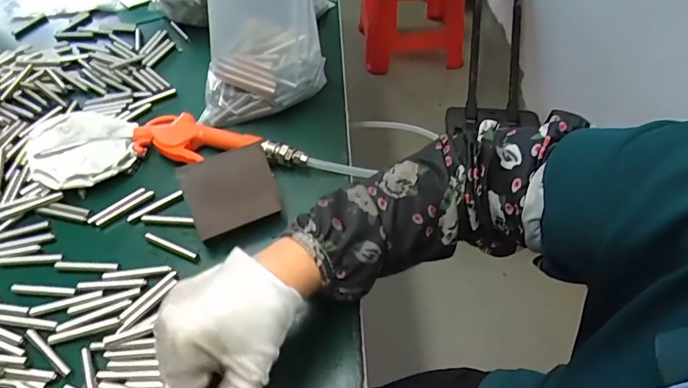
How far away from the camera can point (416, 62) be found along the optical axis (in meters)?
2.01

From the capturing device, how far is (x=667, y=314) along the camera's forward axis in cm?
21.7

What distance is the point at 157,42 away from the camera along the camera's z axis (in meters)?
0.64

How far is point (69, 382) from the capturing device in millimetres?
332

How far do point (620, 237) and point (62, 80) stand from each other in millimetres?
638

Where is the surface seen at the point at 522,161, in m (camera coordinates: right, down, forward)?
(0.117, -0.021, 0.293)

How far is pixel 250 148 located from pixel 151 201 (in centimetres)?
12.6

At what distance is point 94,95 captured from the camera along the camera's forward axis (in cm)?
57.3

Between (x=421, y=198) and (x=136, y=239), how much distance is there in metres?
0.27

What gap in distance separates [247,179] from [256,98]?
0.446 feet

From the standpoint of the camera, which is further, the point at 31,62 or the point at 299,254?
the point at 31,62

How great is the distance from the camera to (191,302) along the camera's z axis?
0.866ft

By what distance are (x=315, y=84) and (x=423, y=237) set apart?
0.930 feet

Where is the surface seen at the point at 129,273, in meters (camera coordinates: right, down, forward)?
(-0.186, 0.069, 0.388)

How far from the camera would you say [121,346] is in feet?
1.14

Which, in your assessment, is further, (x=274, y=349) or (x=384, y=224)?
(x=384, y=224)

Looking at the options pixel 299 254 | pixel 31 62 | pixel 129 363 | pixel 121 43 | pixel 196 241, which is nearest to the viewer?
pixel 299 254

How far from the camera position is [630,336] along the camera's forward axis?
0.24 metres

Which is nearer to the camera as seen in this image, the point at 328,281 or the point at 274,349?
the point at 274,349

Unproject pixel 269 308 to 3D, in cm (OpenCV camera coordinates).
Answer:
(-4.4, 6.7, 26.5)

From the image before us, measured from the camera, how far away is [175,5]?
0.62 metres

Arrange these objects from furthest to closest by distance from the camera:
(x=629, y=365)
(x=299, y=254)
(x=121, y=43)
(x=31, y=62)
(x=121, y=43) → (x=31, y=62) → (x=299, y=254) → (x=629, y=365)

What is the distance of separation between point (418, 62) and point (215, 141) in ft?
5.52
